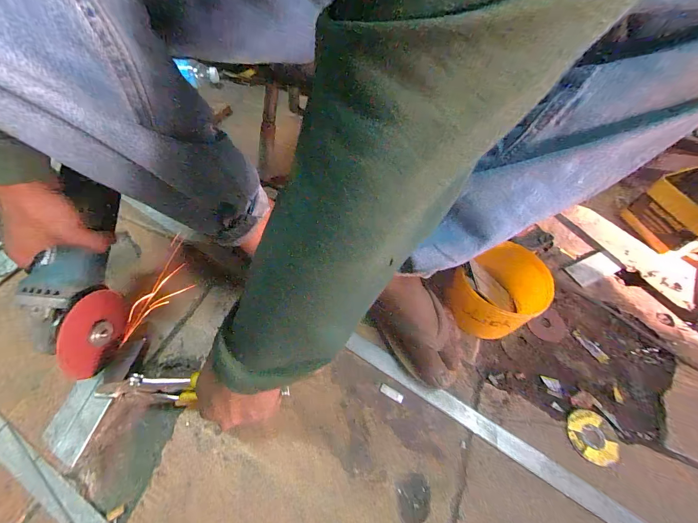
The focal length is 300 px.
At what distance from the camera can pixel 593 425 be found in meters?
0.351

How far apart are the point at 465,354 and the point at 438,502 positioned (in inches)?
6.53

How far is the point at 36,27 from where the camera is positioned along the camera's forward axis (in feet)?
0.465

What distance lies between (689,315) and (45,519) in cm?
79.9

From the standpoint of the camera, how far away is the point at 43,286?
1.041ft

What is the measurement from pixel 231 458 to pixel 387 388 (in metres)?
0.193

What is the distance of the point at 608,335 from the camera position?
0.421 meters

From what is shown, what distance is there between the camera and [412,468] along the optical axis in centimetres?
33.2

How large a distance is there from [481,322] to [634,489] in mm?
214

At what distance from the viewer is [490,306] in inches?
14.92

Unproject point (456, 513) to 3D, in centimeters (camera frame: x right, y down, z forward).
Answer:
(11.2, 26.2, 31.4)

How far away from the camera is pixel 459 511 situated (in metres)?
0.315

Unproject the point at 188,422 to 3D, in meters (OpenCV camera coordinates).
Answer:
(-0.186, 0.187, 0.350)

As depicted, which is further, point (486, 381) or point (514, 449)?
point (486, 381)

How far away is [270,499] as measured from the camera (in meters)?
0.314

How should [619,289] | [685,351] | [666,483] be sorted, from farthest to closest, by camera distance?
[619,289] > [685,351] > [666,483]

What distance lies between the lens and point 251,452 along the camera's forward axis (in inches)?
13.30

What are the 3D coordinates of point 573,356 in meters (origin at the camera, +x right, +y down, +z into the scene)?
(0.308, 0.130, 0.414)

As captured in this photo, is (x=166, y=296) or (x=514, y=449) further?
(x=166, y=296)

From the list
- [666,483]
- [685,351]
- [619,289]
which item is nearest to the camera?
[666,483]

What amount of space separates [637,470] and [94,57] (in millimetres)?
572

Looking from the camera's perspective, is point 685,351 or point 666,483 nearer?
point 666,483

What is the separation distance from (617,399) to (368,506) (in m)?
0.331
